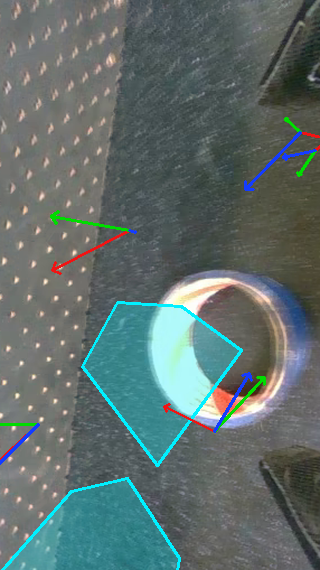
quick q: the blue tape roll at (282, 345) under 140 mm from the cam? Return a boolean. false
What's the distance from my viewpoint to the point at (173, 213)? about 291 mm
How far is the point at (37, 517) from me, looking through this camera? about 319 mm
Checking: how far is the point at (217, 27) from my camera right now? about 274 mm
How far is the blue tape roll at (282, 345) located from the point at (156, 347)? about 81 mm
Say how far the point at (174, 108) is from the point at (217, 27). about 66 mm
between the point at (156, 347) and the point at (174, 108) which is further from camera the point at (174, 108)
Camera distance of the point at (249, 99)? about 260 mm
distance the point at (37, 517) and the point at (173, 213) about 287 mm
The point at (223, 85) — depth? about 271 mm
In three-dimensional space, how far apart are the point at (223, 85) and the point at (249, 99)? about 26 mm
